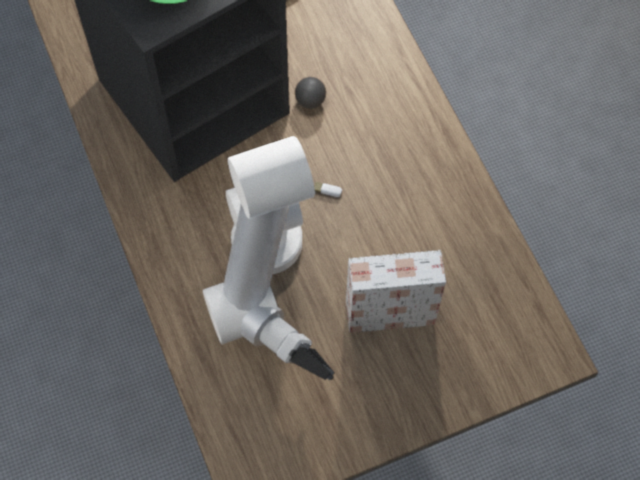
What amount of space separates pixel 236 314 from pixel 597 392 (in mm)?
1306

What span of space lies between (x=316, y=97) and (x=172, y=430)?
1.050 m

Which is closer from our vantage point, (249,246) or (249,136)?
(249,246)

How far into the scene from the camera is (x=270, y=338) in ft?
6.719

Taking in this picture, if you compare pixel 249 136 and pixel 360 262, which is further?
pixel 249 136

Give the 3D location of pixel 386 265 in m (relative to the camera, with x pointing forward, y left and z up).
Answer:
(2.012, -0.118, -0.045)

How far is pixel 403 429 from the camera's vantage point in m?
2.100

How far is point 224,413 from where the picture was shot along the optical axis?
2.111 m

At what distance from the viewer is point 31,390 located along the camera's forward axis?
2.976m

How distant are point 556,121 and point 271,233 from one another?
1638 millimetres

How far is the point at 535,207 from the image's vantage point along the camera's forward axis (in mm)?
3214

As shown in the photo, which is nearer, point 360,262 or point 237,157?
point 237,157

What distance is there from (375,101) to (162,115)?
518 mm

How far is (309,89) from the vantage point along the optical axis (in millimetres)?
2340

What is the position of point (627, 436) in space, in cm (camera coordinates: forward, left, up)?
(293.2, -79.4, -50.8)

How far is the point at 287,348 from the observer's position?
2.028 metres

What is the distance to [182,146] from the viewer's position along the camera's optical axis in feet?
7.668
